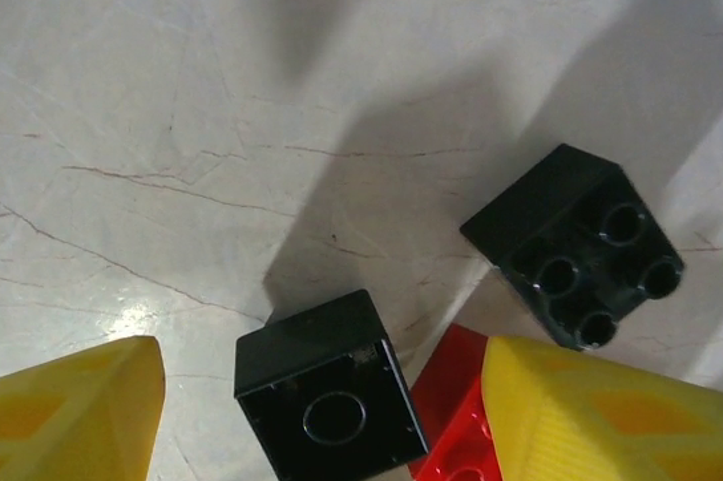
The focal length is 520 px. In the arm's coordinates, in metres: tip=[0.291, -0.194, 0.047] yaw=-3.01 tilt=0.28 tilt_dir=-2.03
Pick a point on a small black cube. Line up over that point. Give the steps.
Small black cube: at (323, 407)
Going straight down, the gripper lands at: (313, 334)
Offset right in the picture ≈ 0.001 m
Offset up in the picture ≈ -0.015 m
Picture right, in the arm's axes = (cos(yaw), sin(yaw)) = (cos(-3.01), sin(-3.01)) = (-0.991, -0.131)
Picture up, in the arm's axes = (-sin(yaw), cos(yaw)) = (0.131, -0.991)
Move = offset right * picture right + offset up * picture up = 0.001 * (-0.991, -0.131) + (-0.015) * (0.131, -0.991) = (-0.003, 0.015) m
New position = tip + move = (0.291, -0.194) + (-0.003, 0.015) = (0.288, -0.179) m
Distance to move = sqrt((-0.003)^2 + 0.015^2) = 0.015 m
Already lined up (within 0.02 m)? 0.015 < 0.02, so yes
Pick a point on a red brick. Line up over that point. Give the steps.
Red brick: at (448, 432)
Going straight down, the gripper lands at: (313, 334)
Offset right in the picture ≈ 0.030 m
Offset up in the picture ≈ -0.027 m
Picture right, in the arm's axes = (cos(yaw), sin(yaw)) = (cos(-3.01), sin(-3.01)) = (-0.991, -0.131)
Picture up, in the arm's axes = (-sin(yaw), cos(yaw)) = (0.131, -0.991)
Move = offset right * picture right + offset up * picture up = 0.030 * (-0.991, -0.131) + (-0.027) * (0.131, -0.991) = (-0.033, 0.023) m
New position = tip + move = (0.291, -0.194) + (-0.033, 0.023) = (0.258, -0.171) m
Distance to move = sqrt((-0.033)^2 + 0.023^2) = 0.040 m
Already lined up (within 0.02 m)? 0.040 >= 0.02, so no
